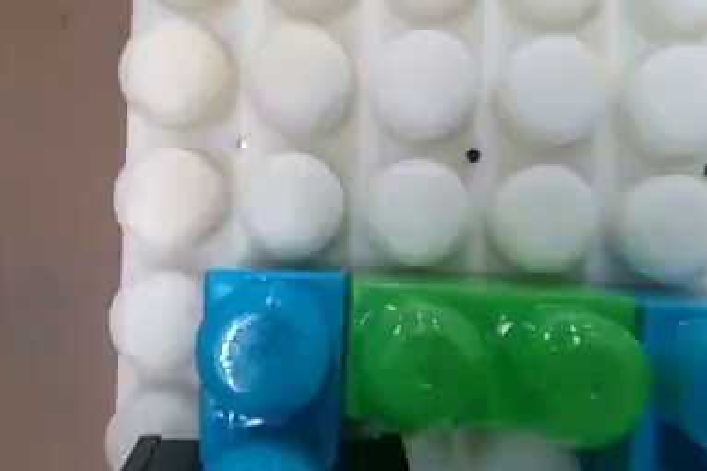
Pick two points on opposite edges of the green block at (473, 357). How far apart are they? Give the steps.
Physical size ≈ 6.0 cm
Opposite edges: (345, 346), (651, 374)
Size in pixels = √((651 - 345)² + (374 - 346)²) = 307 px
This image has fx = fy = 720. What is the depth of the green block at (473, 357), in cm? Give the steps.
Distance from the camera = focal length × physical size / size in pixels = 720 × 6.0 / 307 = 14.1 cm
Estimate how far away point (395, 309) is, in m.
0.147
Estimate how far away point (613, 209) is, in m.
0.178
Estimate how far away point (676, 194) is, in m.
0.172
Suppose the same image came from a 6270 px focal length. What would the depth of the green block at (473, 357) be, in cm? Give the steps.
Distance from the camera = focal length × physical size / size in pixels = 6270 × 6.0 / 307 = 122.5 cm
